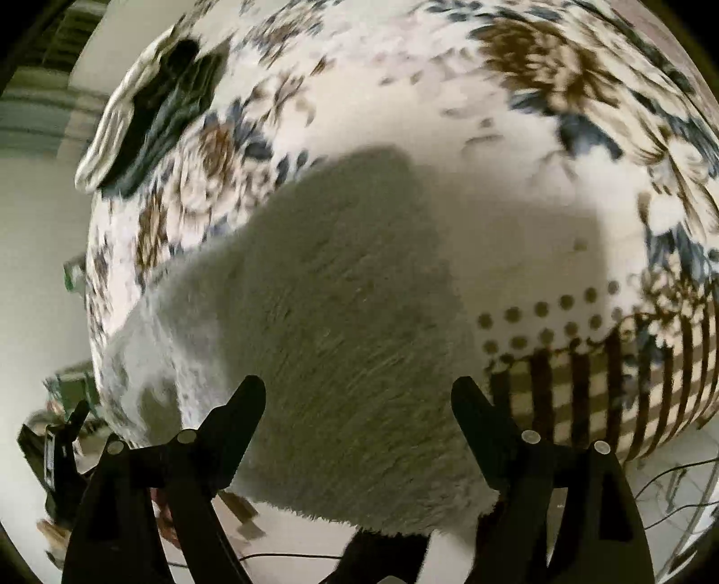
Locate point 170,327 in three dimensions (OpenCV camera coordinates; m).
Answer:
(-0.174, 0.021, 0.216)

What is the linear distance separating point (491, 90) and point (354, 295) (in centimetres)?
21.9

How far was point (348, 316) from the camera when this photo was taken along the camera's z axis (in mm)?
156

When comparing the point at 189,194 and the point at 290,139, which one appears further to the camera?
the point at 189,194

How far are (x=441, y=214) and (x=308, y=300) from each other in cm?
11.6

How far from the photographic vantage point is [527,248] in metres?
0.165

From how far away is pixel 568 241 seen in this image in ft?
0.496

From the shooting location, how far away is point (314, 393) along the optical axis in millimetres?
164

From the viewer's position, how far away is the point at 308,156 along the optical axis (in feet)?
0.783

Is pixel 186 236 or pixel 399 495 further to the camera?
pixel 186 236

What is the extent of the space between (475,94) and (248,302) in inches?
10.06

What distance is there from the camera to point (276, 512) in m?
0.724

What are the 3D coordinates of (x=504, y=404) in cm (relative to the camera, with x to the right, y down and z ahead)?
(10.7, 7.3, 17.1)

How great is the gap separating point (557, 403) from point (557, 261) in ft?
0.338

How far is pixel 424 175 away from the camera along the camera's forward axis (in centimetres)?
19.5

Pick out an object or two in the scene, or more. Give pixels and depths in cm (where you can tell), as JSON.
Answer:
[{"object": "dark folded garment", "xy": [166, 89]}, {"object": "flower-patterned bedspread", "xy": [404, 89], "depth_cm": 19.8}]

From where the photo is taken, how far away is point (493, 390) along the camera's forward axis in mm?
175

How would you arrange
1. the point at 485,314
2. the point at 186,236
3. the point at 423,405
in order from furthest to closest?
the point at 186,236
the point at 485,314
the point at 423,405
